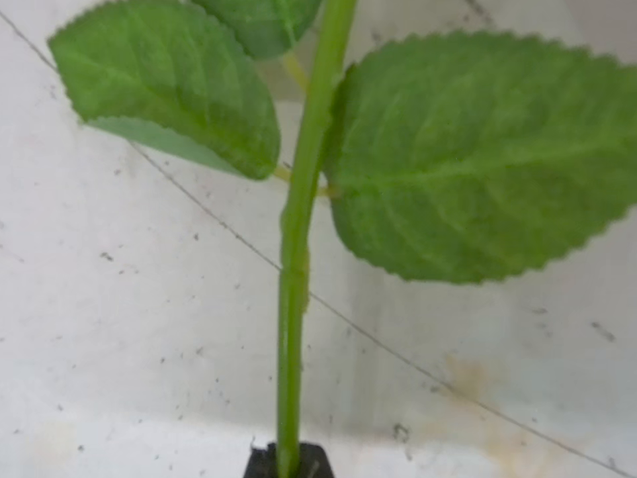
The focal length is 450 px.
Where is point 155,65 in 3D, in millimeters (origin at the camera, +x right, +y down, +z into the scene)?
(-30, -30, 78)

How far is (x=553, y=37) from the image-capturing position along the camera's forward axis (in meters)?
0.09

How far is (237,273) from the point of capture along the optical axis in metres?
0.10

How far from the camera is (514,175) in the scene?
0.07m

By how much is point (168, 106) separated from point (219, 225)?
3.0 cm

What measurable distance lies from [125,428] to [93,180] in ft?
0.20

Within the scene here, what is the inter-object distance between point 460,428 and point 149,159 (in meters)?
0.10

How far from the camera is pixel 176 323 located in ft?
0.35

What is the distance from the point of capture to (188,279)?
10.4cm

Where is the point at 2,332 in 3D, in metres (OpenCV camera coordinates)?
(-0.080, 0.022, 0.107)

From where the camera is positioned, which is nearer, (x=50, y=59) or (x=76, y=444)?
(x=50, y=59)

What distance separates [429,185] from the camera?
70mm

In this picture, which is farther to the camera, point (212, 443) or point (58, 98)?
point (212, 443)

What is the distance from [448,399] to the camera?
0.11m

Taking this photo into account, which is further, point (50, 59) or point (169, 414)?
point (169, 414)

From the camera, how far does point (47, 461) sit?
0.12m

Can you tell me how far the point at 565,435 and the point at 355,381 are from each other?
0.05 m

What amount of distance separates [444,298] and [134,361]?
7.6 centimetres

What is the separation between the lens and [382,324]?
107 millimetres

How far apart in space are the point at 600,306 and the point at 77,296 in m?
0.12

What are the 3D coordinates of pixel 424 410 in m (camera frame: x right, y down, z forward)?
(0.025, 0.038, 0.113)
